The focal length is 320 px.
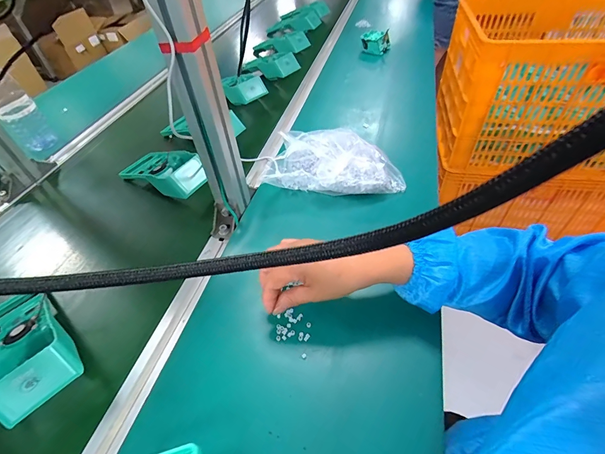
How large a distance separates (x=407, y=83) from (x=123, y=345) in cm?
81.6

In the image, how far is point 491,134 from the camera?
1.003 meters

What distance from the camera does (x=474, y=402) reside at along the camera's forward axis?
1.873ft

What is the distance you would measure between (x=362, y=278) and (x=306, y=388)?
131mm

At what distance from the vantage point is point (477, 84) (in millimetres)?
910

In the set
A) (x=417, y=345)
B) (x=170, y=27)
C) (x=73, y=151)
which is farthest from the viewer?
(x=73, y=151)

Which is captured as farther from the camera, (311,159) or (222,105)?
(311,159)

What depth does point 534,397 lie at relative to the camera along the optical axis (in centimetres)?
20.9

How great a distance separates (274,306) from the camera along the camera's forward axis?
0.367m

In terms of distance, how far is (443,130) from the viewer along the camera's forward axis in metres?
1.175

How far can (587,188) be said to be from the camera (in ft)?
3.467

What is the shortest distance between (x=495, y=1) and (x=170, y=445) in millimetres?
1476

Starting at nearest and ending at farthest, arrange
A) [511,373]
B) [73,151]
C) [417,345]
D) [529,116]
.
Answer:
[417,345], [511,373], [73,151], [529,116]

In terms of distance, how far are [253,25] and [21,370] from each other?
7.966ft

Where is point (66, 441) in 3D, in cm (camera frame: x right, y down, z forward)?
(-24.7, 22.4, 33.7)

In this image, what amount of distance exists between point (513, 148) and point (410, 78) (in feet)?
1.485

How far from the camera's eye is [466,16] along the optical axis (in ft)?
3.340

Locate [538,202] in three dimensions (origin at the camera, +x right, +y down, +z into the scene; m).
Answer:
(0.827, -0.085, 1.129)

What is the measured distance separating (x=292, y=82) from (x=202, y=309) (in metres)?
0.706

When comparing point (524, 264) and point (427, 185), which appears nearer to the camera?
point (524, 264)

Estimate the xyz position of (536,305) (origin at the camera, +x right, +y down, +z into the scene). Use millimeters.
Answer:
(237, 79, 328)

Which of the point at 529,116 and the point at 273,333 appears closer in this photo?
the point at 273,333

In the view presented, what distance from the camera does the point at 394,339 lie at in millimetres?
375
